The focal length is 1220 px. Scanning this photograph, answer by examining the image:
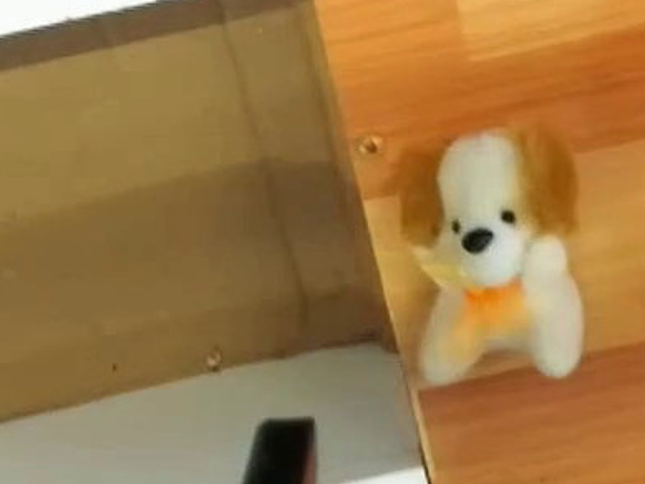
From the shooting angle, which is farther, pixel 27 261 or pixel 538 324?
pixel 27 261

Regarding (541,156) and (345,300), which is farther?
(345,300)

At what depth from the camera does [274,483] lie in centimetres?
13.5

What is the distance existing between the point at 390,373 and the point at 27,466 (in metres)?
0.130

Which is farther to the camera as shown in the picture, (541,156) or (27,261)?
(27,261)

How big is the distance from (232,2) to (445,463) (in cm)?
16.4

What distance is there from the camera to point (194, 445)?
1.349ft

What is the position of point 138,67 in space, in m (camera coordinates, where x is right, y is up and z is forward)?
(-0.060, 0.057, 0.417)

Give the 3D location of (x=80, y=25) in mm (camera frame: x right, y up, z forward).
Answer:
(-77, 70, 411)

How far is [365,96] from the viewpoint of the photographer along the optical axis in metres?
0.329

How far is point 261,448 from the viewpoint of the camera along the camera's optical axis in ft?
0.479

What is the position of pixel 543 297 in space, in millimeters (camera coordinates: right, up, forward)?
(56, -14, 302)

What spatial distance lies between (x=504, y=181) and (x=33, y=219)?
204 mm

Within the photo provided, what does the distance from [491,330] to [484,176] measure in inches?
1.60

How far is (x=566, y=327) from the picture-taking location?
0.998 ft

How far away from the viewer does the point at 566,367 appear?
0.307 metres

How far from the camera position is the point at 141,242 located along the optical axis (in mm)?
443

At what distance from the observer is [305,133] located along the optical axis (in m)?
0.425

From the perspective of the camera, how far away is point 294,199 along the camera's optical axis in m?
0.435

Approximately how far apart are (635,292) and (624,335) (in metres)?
0.014

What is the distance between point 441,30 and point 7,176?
181mm
